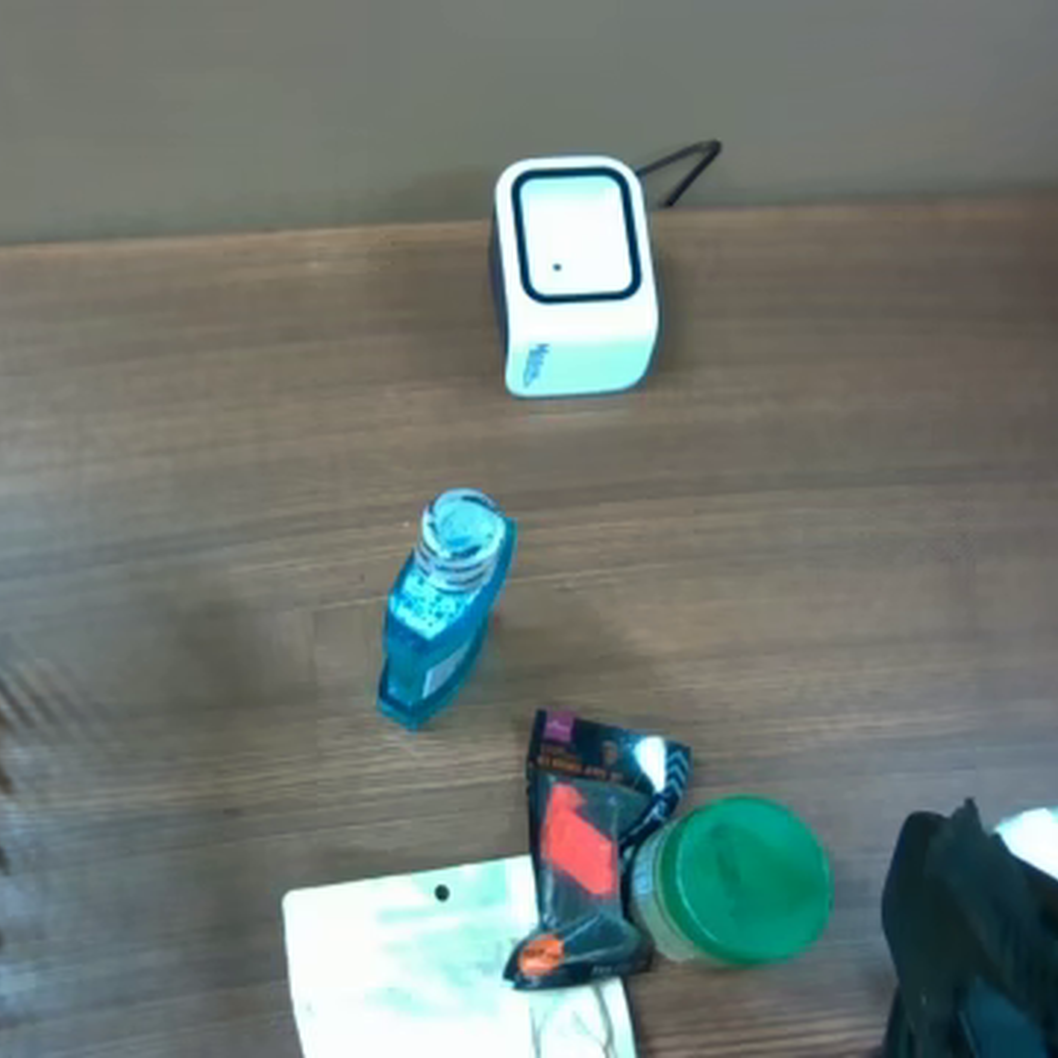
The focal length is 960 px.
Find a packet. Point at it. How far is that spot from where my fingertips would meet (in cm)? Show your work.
Where the fingertips would meet: at (402, 868), depth ≈ 9.5 cm
Packet: at (609, 774), depth ≈ 47.4 cm
Ahead = object depth − fingertip depth = 47.4 − 9.5 = 37.9 cm
Right of the fingertips ≈ 9.9 cm
Down from the fingertips ≈ 8.7 cm
Total distance = √(ahead² + right² + down²) = √(37.9² + 9.9² + 8.7²) = 40.1 cm
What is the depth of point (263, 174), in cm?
62.7
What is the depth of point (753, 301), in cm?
64.2
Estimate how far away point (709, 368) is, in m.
0.615
